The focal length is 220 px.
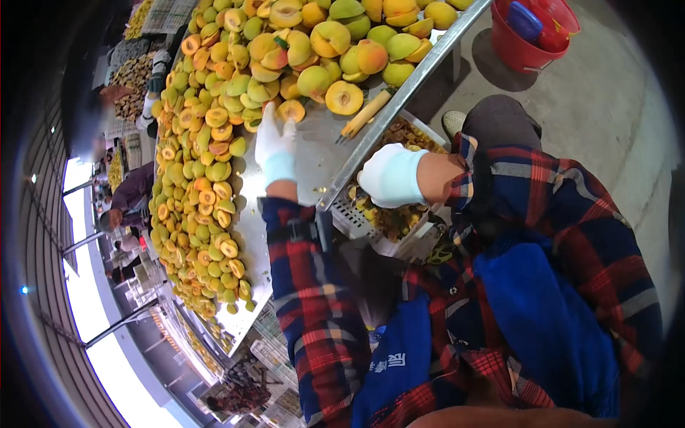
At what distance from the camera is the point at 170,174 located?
0.589 meters

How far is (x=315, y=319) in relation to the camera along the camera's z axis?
261 mm

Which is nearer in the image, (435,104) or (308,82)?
(308,82)

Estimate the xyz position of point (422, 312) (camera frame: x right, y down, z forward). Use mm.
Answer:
(87, 115, 246)

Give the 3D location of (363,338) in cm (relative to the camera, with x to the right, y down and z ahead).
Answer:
(1.6, 17.5, 29.1)

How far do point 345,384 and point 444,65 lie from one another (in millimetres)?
866

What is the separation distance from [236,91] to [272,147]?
0.182m

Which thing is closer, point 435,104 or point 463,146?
point 463,146

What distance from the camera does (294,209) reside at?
33.7cm

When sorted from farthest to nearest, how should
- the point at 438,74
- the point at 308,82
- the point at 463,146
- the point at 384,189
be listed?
the point at 438,74 > the point at 308,82 > the point at 384,189 > the point at 463,146

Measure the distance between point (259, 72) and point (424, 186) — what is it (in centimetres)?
33.8

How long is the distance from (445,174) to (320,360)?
0.260m

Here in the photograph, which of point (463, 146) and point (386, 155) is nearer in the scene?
point (463, 146)

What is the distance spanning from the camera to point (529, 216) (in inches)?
7.12

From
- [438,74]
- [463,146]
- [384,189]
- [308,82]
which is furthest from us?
[438,74]

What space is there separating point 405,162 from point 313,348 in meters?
0.252

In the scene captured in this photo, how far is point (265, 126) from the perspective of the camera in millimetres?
345

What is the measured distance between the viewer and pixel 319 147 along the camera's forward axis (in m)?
0.439

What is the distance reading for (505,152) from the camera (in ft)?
0.642

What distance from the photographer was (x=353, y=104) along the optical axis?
351 millimetres

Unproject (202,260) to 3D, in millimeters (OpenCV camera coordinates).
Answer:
(-567, 152, 679)

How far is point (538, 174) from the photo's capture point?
15.9 centimetres

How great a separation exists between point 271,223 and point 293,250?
0.204 feet
